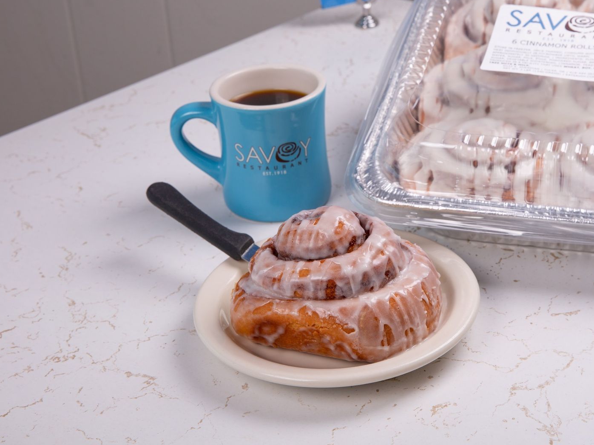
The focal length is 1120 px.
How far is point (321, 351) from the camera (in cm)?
67.0
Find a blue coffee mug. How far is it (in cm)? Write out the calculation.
Location: (264, 142)
Endpoints: (231, 73), (297, 210)
Span in the image = sqrt((297 - 231)^2 + (210 - 73)^2) = 152 px
Physical span ≈ 10.7 cm
Distance = focal length * physical span / span in the image = 1120 * 10.7 / 152 = 78.8 cm
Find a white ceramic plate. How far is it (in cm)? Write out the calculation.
Location: (323, 366)
Endpoints: (203, 342), (475, 314)
Span in the image = sqrt((475 - 203)^2 + (342 - 314)^2) = 273 px
Physical span ≈ 16.4 cm
Distance = focal length * physical span / span in the image = 1120 * 16.4 / 273 = 67.3 cm
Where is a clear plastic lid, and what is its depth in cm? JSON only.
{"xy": [557, 123], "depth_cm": 80.0}
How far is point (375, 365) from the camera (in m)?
0.65
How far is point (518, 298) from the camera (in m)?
0.75
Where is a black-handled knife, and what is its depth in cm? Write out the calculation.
Location: (201, 222)
Endpoints: (149, 187), (253, 255)
Span in the image = sqrt((253 - 149)^2 + (255 - 187)^2) = 124 px
Physical span ≈ 8.4 cm
Distance = focal length * physical span / span in the image = 1120 * 8.4 / 124 = 75.9 cm
